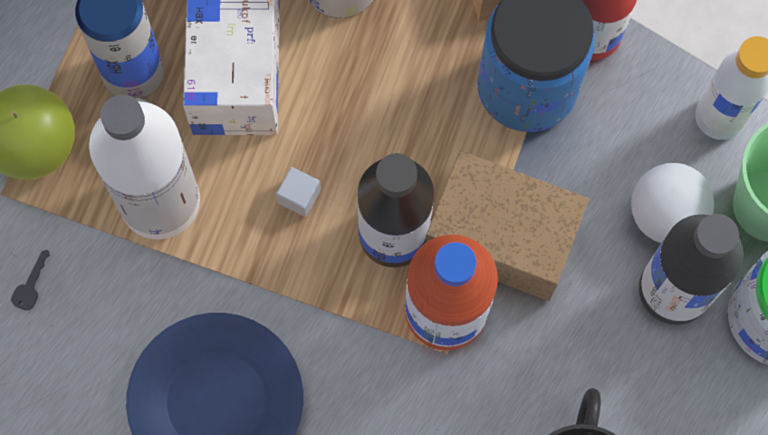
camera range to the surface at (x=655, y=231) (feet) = 4.1
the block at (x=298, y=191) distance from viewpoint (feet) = 4.1
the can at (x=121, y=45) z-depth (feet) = 3.9
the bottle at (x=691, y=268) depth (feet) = 3.7
